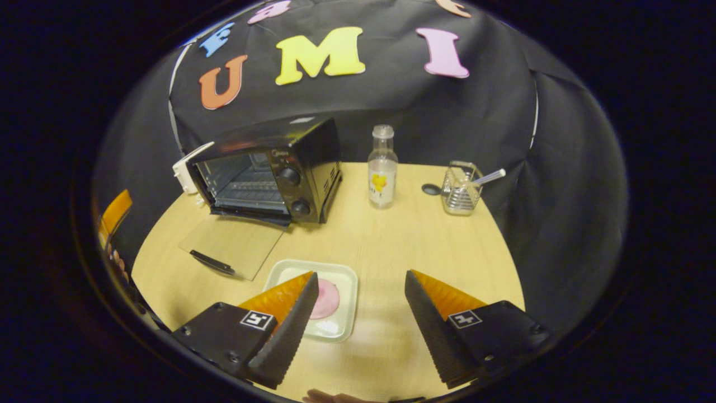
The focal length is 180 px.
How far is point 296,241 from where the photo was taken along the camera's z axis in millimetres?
344

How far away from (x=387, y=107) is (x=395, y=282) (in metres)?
0.594

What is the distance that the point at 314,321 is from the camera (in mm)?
210

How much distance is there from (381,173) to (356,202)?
0.119 metres

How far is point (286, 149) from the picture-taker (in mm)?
247

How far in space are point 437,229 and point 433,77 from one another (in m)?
0.565

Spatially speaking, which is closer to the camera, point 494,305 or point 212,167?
point 494,305

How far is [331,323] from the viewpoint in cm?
20.8

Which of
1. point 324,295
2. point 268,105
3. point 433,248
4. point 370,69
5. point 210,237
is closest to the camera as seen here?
point 324,295

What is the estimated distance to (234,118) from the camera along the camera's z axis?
584 mm

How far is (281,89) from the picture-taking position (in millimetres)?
513

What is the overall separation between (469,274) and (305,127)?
43.9 centimetres

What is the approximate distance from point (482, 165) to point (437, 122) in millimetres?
289

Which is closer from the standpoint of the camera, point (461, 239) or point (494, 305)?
point (494, 305)

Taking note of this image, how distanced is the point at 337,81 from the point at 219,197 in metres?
0.570

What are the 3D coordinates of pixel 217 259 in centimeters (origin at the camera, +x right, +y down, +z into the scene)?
(-32.3, 14.1, 29.7)

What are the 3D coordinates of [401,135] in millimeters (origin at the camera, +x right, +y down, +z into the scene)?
(152, -287, 609)

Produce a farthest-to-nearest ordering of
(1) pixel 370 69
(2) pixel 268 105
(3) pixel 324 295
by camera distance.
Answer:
(2) pixel 268 105, (1) pixel 370 69, (3) pixel 324 295

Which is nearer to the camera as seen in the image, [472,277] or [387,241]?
[472,277]

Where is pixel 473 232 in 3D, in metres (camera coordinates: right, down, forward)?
(0.241, 0.065, 0.328)

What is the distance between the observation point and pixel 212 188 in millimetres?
381

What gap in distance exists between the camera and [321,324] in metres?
0.206

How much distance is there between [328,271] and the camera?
28.5 centimetres
